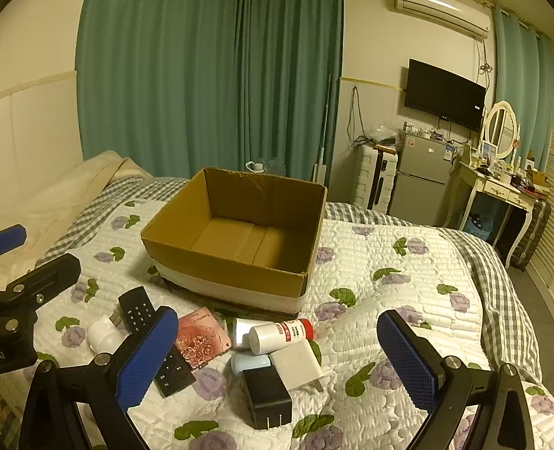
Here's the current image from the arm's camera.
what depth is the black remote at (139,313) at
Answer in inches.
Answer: It's roughly 9.7 in from the lens.
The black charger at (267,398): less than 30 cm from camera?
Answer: Yes
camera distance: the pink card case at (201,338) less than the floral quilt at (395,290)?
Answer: Yes
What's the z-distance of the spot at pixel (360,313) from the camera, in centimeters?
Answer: Roughly 28.0 cm from the viewpoint.
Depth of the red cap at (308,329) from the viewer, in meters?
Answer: The red cap at (308,329) sits about 0.277 m away.
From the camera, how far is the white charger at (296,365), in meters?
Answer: 0.231 m, roughly.
